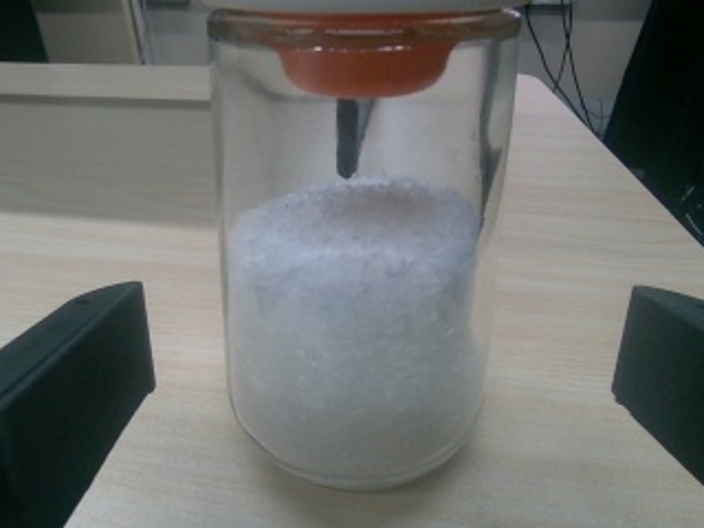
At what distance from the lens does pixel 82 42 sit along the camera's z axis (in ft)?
4.964

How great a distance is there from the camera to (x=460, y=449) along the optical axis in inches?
4.85

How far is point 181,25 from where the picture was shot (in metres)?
1.450

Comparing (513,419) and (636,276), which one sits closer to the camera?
(513,419)

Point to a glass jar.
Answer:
(361, 273)

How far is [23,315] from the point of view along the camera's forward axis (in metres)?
0.164

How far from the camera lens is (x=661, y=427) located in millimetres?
84

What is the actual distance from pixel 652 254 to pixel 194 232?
0.656 feet

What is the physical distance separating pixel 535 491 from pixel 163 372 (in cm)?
10.7

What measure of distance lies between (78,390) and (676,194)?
55.88 inches

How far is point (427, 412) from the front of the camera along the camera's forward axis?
9.9cm

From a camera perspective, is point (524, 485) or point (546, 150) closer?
point (524, 485)

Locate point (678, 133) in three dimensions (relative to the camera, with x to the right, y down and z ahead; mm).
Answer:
(736, -296, 1097)

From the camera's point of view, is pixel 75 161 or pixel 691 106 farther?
pixel 691 106

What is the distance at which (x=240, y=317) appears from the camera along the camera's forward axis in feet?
0.315

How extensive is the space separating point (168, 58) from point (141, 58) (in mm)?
86

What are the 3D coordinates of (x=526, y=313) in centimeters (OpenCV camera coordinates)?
(6.2, 1.8, 17.2)

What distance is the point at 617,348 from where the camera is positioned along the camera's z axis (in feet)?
0.514
